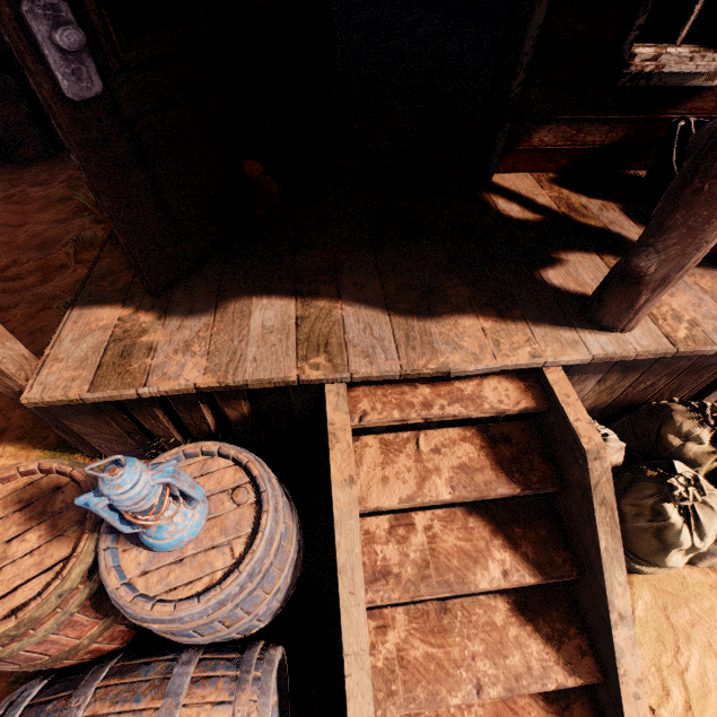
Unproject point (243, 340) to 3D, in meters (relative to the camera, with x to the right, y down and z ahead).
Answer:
(-0.59, -0.09, 1.86)

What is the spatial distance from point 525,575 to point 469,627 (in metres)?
0.36

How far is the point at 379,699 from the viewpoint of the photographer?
1542 millimetres

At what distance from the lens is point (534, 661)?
5.36ft

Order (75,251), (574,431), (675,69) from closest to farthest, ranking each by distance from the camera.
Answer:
(574,431), (675,69), (75,251)

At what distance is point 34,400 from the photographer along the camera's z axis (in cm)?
164

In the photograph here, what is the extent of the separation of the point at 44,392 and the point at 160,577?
3.48 feet

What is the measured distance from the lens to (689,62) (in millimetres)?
2548

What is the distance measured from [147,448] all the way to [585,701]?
8.74 ft

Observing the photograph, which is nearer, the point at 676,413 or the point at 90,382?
the point at 90,382

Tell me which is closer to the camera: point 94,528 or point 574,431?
point 94,528

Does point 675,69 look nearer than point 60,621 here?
No

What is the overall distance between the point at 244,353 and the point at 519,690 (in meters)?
1.96

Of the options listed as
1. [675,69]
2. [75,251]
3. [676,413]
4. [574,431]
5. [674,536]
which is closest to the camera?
[574,431]

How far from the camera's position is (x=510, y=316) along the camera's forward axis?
2.02 meters

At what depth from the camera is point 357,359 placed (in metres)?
1.82

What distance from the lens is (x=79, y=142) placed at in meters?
1.44

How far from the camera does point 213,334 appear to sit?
6.17 feet

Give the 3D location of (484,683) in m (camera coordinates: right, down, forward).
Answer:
(0.56, 1.43, 1.58)

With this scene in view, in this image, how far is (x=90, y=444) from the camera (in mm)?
2222

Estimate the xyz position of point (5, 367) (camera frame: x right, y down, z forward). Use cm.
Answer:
(-159, 4, 163)

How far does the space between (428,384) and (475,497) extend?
0.59 m

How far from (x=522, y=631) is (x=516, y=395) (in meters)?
1.11
